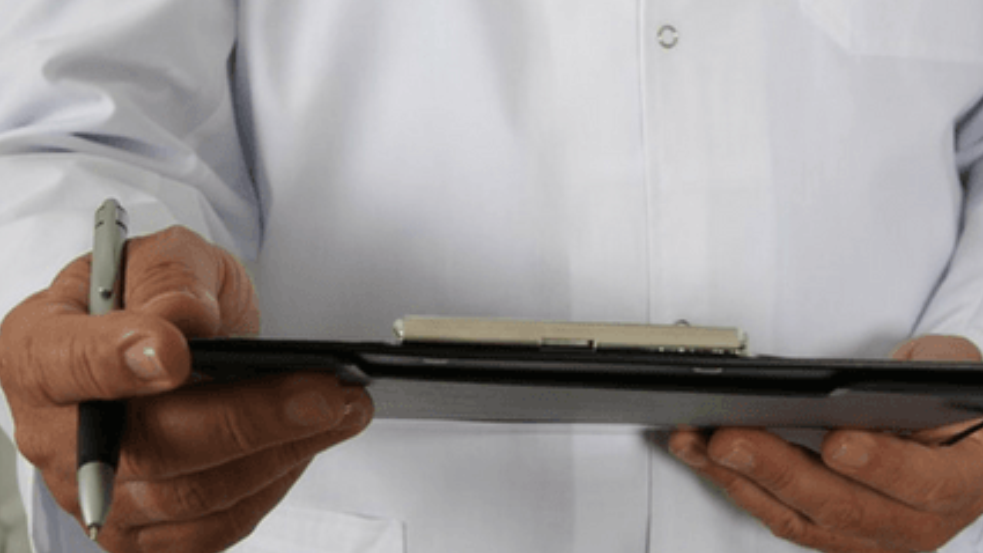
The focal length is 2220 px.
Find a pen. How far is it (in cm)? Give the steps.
Location: (102, 413)
Endpoints: (93, 537), (112, 200)
Size in the image = sqrt((112 - 93)^2 + (537 - 200)^2) = 338 px
Real size: about 11.9 cm
Distance = focal length * real size / size in the image = 2220 * 11.9 / 338 = 78.2 cm
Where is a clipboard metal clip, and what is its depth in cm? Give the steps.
Location: (574, 334)
Endpoints: (394, 329), (745, 343)
Size in the image = sqrt((745 - 394)^2 + (343 - 329)^2) = 351 px
Real size: about 12.8 cm
Distance = focal length * real size / size in the image = 2220 * 12.8 / 351 = 81.0 cm
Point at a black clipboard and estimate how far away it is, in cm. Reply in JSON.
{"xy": [641, 387], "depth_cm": 79.0}
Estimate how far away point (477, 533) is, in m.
1.056
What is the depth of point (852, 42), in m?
1.057
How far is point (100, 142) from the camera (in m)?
0.995
